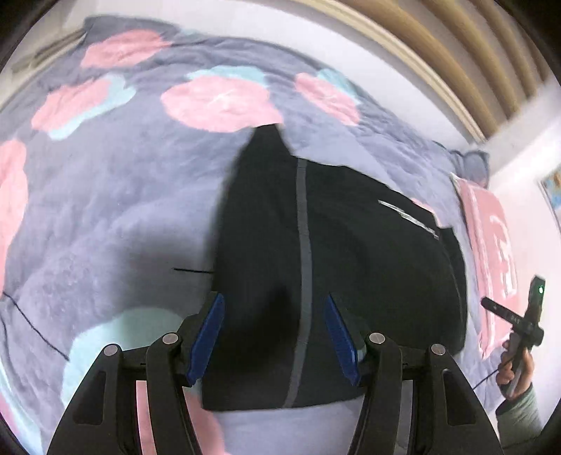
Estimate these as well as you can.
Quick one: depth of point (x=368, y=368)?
Roughly 6.0 cm

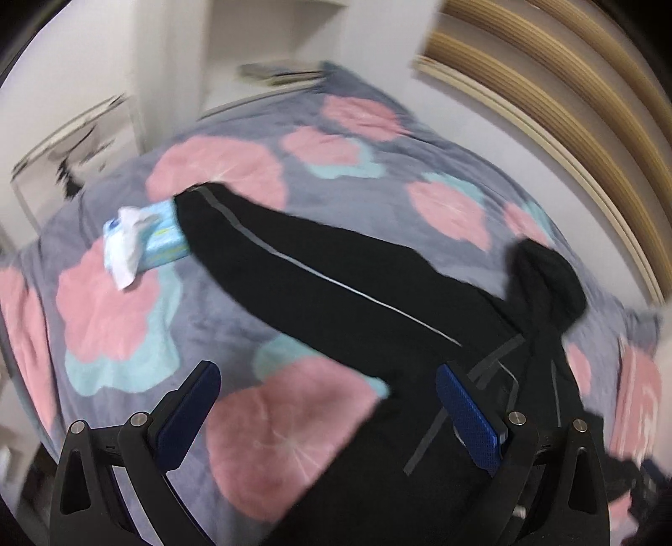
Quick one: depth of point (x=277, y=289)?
Roughly 33.0 cm

